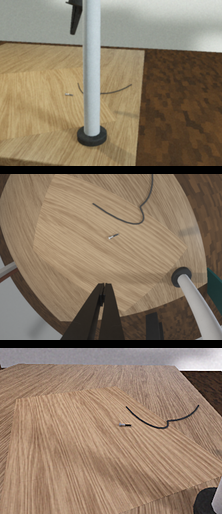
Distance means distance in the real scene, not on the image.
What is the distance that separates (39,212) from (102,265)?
0.39 meters

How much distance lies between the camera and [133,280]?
1.282 feet

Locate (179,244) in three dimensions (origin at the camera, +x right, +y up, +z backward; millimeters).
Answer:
(240, 42, -298)

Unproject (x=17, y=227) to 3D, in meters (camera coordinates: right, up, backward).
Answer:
(-0.603, 0.182, -0.436)

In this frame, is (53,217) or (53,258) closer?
(53,217)

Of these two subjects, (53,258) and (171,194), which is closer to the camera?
(171,194)

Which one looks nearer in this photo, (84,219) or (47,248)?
(84,219)

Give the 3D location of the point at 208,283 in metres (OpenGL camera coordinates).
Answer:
(1.545, -0.438, -1.036)

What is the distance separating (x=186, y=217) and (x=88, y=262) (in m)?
0.41

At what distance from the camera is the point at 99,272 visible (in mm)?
409

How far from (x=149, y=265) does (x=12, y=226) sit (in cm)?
86.7

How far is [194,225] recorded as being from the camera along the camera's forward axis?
0.26 m

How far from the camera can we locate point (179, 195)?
0.23m

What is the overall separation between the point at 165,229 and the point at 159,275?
0.18 meters

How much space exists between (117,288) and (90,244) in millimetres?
219

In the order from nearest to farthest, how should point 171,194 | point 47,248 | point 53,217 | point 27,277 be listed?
point 171,194 → point 53,217 → point 47,248 → point 27,277

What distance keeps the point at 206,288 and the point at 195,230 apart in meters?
1.73

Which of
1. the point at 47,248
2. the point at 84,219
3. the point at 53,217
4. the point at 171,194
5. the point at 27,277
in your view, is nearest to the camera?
the point at 171,194

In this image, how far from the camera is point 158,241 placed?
12.35 inches

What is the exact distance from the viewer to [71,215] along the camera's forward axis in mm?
342

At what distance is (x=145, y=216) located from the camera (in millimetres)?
292

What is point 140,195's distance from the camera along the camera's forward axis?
26.9cm

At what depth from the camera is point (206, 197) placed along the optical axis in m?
0.70
